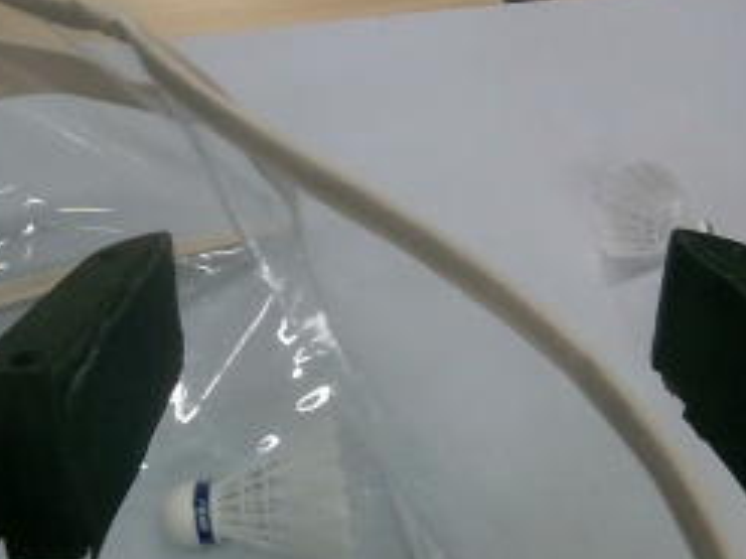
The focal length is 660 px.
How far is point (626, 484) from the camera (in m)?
0.35
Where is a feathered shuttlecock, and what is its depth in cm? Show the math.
Pixel: (276, 509)
Edges: (164, 515), (344, 496)
Size in pixels = sqrt((344 - 164)**2 + (515 - 496)**2) = 181 px
Real size ~ 8.1 cm
Depth = focal length * real size / size in pixels = 660 * 8.1 / 181 = 29.5 cm
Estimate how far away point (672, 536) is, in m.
0.35
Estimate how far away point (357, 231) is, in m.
0.37
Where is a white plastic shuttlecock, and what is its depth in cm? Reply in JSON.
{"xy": [644, 206], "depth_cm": 39.7}
